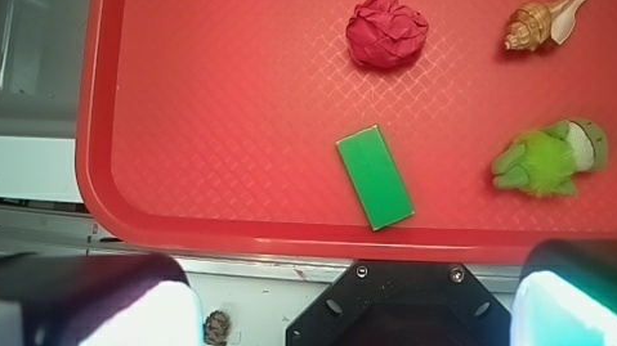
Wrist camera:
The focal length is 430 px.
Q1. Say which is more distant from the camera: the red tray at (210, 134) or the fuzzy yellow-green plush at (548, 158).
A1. Of the pair the red tray at (210, 134) and the fuzzy yellow-green plush at (548, 158), the one farther out is the red tray.

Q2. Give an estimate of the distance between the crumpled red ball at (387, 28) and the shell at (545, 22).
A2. The real-world distance between the crumpled red ball at (387, 28) and the shell at (545, 22) is approximately 108 millimetres.

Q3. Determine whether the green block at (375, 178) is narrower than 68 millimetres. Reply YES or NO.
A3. YES

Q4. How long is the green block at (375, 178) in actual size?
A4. At full length, the green block at (375, 178) measures close to 66 millimetres.

